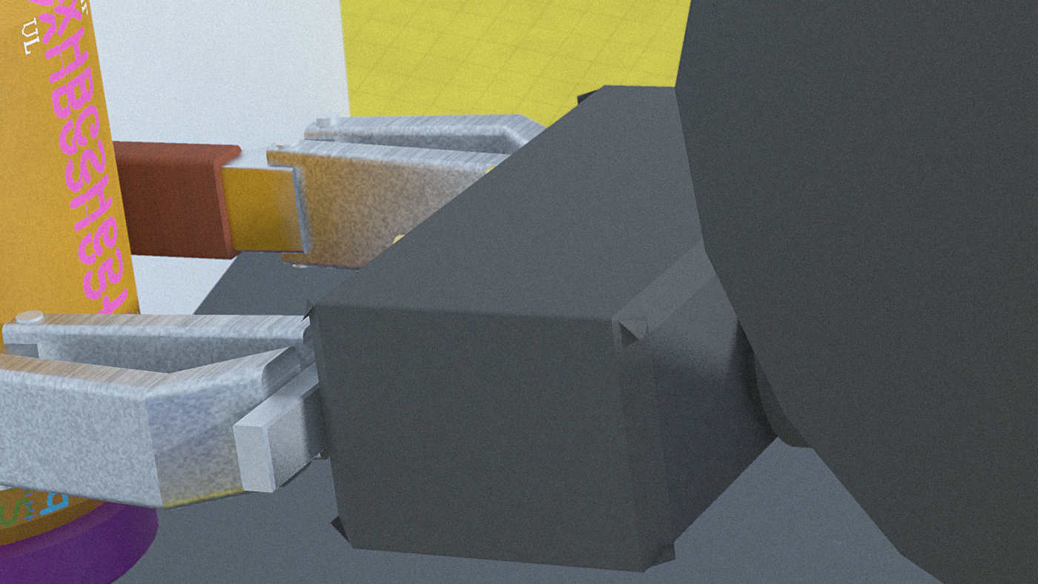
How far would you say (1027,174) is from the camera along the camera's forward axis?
0.386 m

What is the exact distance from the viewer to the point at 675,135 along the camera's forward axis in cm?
67.6

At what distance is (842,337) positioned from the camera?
423 mm

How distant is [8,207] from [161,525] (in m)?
0.303

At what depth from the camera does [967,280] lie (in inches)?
15.80

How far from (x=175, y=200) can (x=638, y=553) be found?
16.2cm

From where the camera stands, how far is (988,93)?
0.386 m

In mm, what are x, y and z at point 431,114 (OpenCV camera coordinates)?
(-57, -117, 2658)

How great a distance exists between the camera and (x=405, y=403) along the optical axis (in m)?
0.619

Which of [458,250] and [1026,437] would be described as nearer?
[1026,437]

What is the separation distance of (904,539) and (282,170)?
0.313 meters

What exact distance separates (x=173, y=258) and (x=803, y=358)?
24.06 inches

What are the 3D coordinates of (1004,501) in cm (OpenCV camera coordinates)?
(5.0, 2.1, 41.3)

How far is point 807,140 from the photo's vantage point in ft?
1.353

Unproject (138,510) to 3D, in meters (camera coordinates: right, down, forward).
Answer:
(-0.068, 0.039, 0.727)

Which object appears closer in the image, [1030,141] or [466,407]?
[1030,141]

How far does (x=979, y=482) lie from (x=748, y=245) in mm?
36

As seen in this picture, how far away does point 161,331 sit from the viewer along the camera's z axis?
64.6 centimetres

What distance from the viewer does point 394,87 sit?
2685 mm

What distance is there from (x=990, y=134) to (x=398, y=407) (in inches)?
9.56
